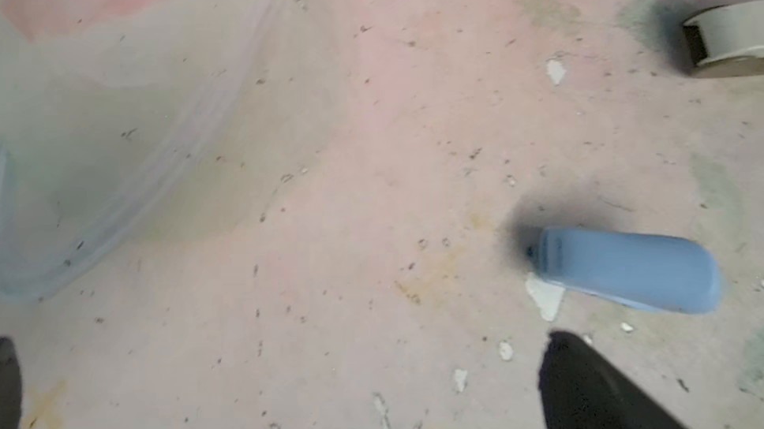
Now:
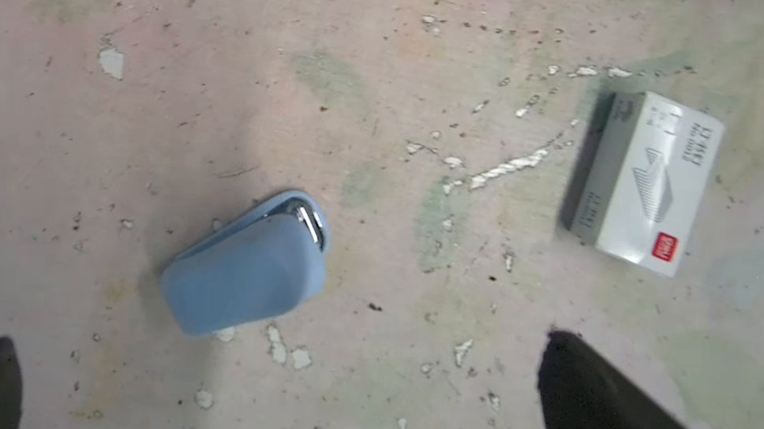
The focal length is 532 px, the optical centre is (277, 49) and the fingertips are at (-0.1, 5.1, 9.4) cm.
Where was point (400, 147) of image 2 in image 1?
[756, 276]
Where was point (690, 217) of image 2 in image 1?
out of view
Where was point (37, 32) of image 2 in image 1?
[513, 19]
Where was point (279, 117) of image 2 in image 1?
[665, 188]
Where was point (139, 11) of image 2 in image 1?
[592, 52]
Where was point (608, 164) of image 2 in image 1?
out of view
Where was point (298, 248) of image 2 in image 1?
[705, 268]
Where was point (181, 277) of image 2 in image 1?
[583, 232]
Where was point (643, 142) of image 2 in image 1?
out of view
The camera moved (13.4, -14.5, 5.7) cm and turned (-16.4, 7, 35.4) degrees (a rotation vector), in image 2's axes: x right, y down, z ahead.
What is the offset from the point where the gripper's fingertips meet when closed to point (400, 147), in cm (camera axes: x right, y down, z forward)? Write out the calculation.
Match in image 1: (756, 276)
Lens distortion: small
Corrected for the turn = (756, 276) rotated by (16.4, -7, -35.4) degrees = (646, -155)
Parallax in y = -155 - 147 = -302 px
Pixels from centre = -155 - 49 = -204 px
Depth = (focal length × move down - pixels from centre × move ahead) / parallax = (532 × (-14.5) - (-204) × 5.7) / (-302) = (-7714 - (-1162.8)) / (-302) = -6551.2 / (-302) = 21.7 cm
Right of the camera ≈ 5.0 cm
Down from the camera ≈ 3.7 cm
From the fingertips = (right, down, depth) - fingertips = (5.0, 3.7, 21.7) - (-0.1, 5.1, 9.4) = (5.1, -1.4, 12.3) cm
Between the fingers? no
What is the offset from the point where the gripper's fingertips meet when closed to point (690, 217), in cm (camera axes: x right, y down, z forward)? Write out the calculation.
Match in image 1: out of view, so can't triangulate
Estimated depth ≈ 19.1 cm
Right of the camera ≈ 14.9 cm
Down from the camera ≈ 5.6 cm
From the fingertips = (right, down, depth) - fingertips = (14.9, 5.6, 19.1) - (-0.1, 5.1, 9.4) = (15.0, 0.5, 9.7) cm
Between the fingers? no
